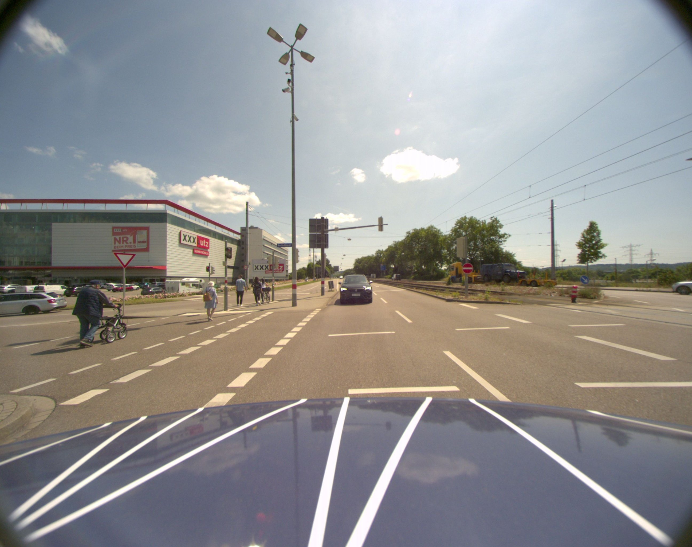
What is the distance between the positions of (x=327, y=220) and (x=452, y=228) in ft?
152

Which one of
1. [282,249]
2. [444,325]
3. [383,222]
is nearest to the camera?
[444,325]

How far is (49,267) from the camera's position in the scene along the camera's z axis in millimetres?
71396

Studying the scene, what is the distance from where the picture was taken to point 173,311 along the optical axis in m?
14.3

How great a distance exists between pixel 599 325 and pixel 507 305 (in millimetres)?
3950

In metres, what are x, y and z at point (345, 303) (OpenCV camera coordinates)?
(-0.13, 1.59, 14.44)

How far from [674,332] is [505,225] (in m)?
54.2

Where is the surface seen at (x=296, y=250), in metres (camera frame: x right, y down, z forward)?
(-2.77, -1.37, 13.26)

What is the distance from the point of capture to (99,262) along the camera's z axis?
77.3 metres

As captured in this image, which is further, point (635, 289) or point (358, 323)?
point (635, 289)

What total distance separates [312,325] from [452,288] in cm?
2472

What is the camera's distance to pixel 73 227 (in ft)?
254

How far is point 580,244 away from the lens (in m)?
32.6

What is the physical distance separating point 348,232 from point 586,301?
15412mm

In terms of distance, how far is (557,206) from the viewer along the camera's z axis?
3507 centimetres

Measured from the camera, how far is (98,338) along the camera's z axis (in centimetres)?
661

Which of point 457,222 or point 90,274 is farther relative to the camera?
point 90,274

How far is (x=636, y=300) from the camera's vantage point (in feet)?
45.9

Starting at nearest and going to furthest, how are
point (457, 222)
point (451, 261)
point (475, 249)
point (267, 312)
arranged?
point (267, 312) → point (475, 249) → point (457, 222) → point (451, 261)

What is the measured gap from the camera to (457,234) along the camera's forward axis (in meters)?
53.6

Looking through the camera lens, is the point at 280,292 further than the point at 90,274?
No

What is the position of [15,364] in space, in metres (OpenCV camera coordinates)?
(-7.27, 1.94, 5.33)

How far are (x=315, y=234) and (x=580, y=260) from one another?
3539cm
